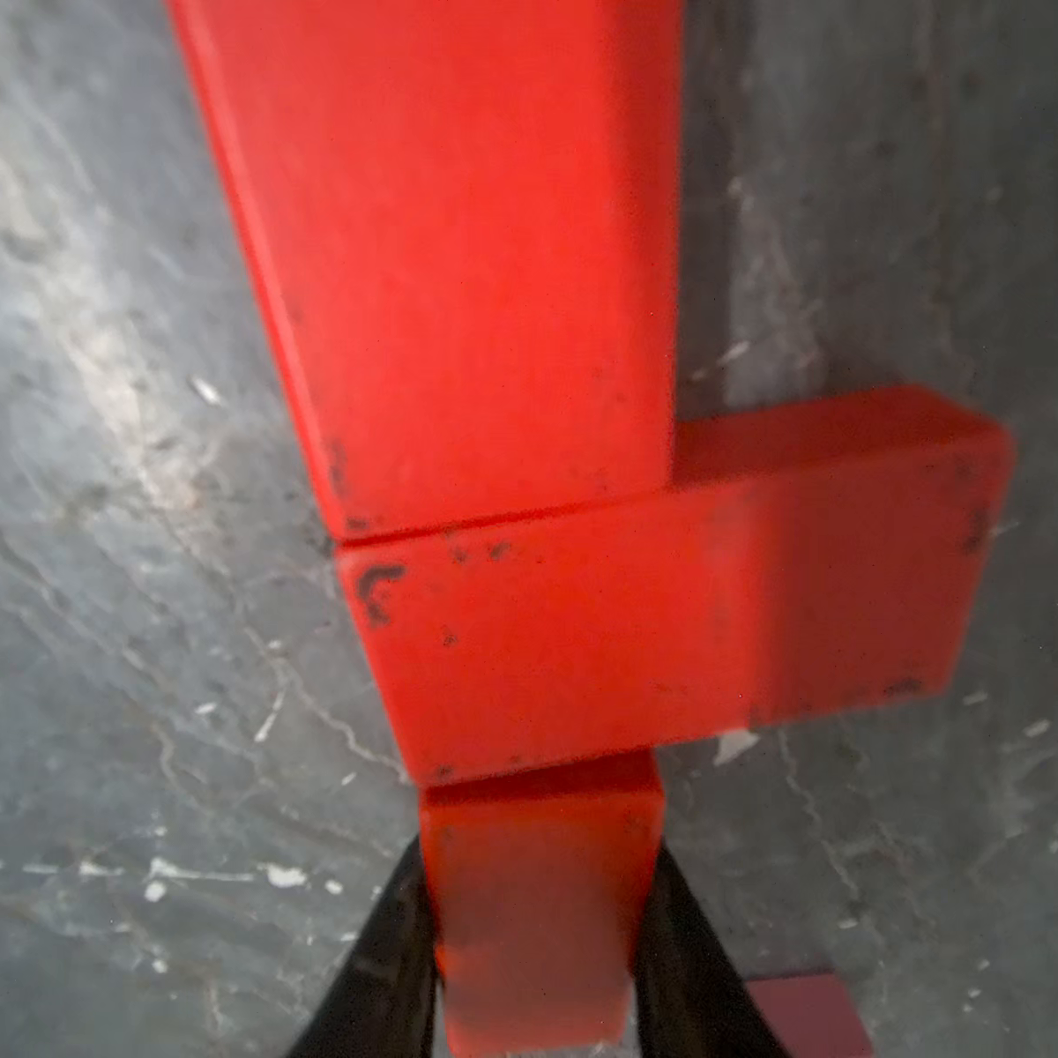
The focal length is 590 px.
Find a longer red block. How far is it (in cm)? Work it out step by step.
Location: (535, 846)
Opposite edges: (438, 921), (647, 893)
Size in the image = sqrt((647 - 438)^2 + (921 - 893)^2) = 211 px
Real size: about 2.8 cm
Distance from the camera = focal length * real size / size in the image = 590 * 2.8 / 211 = 7.8 cm
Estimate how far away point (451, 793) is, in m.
0.071
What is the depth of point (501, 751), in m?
0.065
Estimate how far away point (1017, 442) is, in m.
0.072
